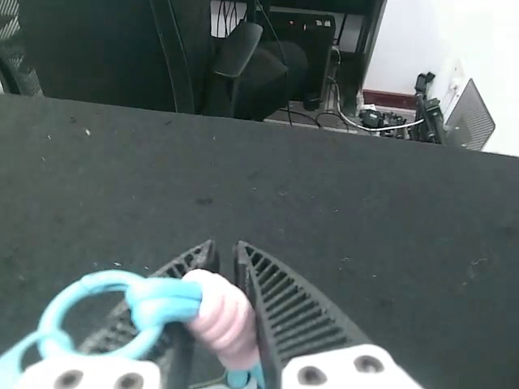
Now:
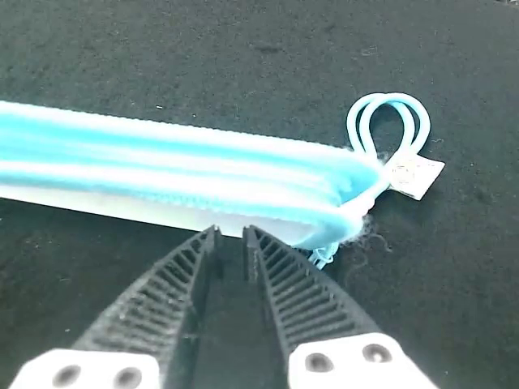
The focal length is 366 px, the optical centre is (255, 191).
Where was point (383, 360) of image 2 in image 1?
on the gripper
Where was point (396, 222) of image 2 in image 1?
hidden
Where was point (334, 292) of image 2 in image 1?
on the gripper
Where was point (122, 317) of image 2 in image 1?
on the gripper
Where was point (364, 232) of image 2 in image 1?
hidden
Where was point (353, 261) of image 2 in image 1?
hidden
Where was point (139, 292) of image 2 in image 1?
on the gripper
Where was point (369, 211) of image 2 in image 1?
hidden
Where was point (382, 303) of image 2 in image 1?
hidden
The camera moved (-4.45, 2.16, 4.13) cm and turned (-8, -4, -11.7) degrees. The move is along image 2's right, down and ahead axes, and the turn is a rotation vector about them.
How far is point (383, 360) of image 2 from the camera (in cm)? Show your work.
In image 1: it moves with the camera, so can't triangulate
Estimated depth ≈ 8.0 cm
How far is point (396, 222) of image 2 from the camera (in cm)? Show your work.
In image 1: hidden, so can't triangulate
Estimated depth ≈ 21.1 cm
